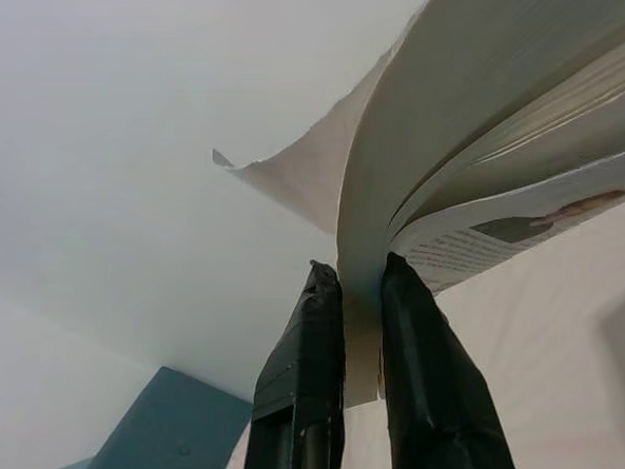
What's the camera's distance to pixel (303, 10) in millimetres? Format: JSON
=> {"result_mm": 778}
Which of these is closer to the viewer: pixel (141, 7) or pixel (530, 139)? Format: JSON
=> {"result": "pixel (530, 139)"}
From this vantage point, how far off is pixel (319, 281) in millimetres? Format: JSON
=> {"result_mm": 88}
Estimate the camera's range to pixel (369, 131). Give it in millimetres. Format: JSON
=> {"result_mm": 74}
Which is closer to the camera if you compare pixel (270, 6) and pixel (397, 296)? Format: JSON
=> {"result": "pixel (397, 296)"}
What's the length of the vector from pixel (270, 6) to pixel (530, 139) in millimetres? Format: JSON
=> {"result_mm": 802}
